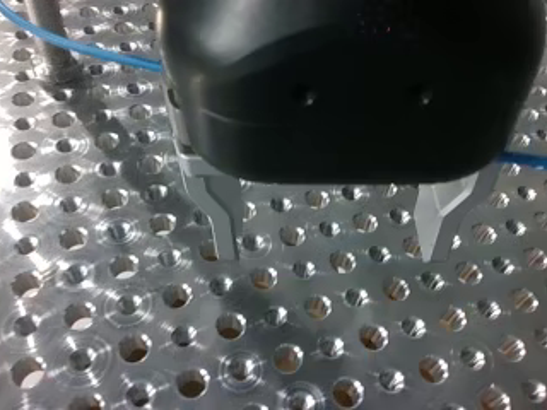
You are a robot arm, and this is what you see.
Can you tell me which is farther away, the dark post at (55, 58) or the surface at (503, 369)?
The dark post at (55, 58)
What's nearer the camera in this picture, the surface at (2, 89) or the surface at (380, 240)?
The surface at (380, 240)
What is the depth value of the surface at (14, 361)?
14.8 cm
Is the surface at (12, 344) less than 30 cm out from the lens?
Yes
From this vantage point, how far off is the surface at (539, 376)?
15.8 cm
